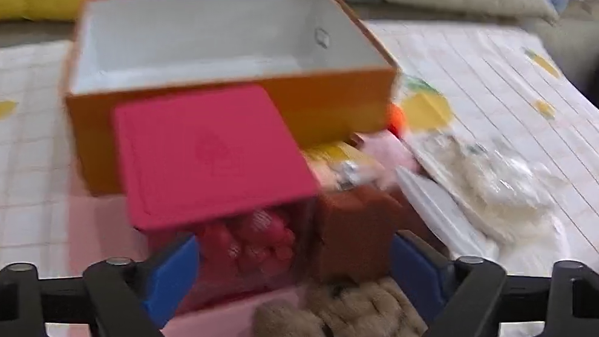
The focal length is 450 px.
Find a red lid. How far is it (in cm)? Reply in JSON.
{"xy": [213, 159], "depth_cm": 28.4}
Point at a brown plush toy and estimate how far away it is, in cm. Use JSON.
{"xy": [340, 319], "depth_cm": 27.7}
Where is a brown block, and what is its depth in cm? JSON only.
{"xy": [356, 231], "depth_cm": 31.7}
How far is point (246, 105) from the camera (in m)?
0.328
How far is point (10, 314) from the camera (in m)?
0.077
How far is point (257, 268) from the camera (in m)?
0.314
